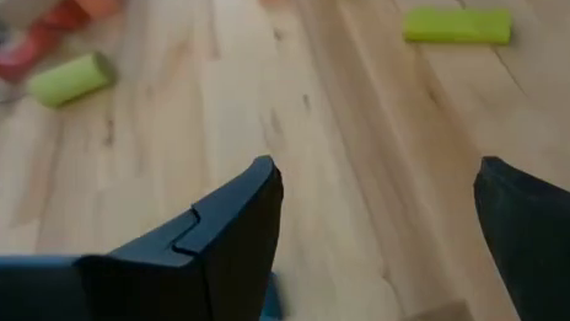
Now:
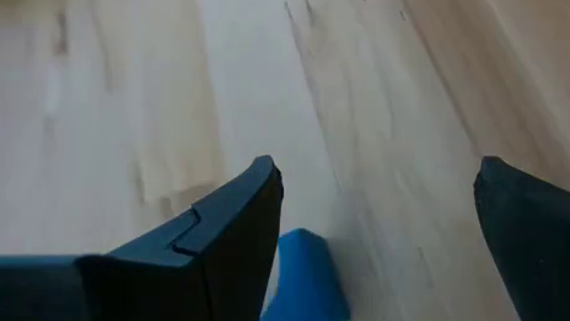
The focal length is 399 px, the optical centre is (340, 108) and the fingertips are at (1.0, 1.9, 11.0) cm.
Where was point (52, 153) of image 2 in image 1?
[100, 216]
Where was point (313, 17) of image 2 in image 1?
[277, 125]
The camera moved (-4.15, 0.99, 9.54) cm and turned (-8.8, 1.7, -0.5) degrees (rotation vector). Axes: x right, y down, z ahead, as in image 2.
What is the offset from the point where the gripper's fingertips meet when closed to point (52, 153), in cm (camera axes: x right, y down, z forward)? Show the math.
Same point in image 1: (100, 216)
Lens distortion: small
Without the rotation = (100, 216) rotated by (8.8, -1.7, 0.5) degrees = (90, 152)
Parallax in x = 90 - 52 = 38 px
Pixels from centre = 90 - 340 = -250 px
Depth = (focal length * move right - pixels from centre * move ahead) / parallax = (399 * (-4.15) - (-250) * 9.54) / 38 = (-1655.85 - (-2385)) / 38 = 729.15 / 38 = 19.2 cm
Right of the camera: about -14.0 cm
Down from the camera: about 2.1 cm
From the fingertips = (right, down, depth) - fingertips = (-14.0, 2.1, 19.2) - (1.0, 1.9, 11.0) = (-15.0, 0.2, 8.2) cm
Would closing now pinch that exact spot? no
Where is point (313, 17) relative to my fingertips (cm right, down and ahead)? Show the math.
Same point in image 1: (277, 125)
Lens distortion: small
Without the rotation = (277, 125) rotated by (8.8, -1.7, 0.5) degrees = (265, 63)
Parallax in x = 265 - 313 = -48 px
Pixels from centre = 265 - 340 = -75 px
Depth = (focal length * move right - pixels from centre * move ahead) / parallax = (399 * (-4.15) - (-75) * 9.54) / (-48) = (-1655.85 - (-715.5)) / (-48) = -940.35 / (-48) = 19.6 cm
Right of the camera = (x - centre x) * depth / focal length = (313 - 340) * 19.6 / 399 = -1.3 cm
Down from the camera = (y - centre y) * depth / focal length = (17 - 108) * 19.6 / 399 = -4.5 cm
From the fingertips = (right, down, depth) - fingertips = (-1.3, -4.5, 19.6) - (1.0, 1.9, 11.0) = (-2.3, -6.4, 8.6) cm
Would closing now pinch that exact spot? no
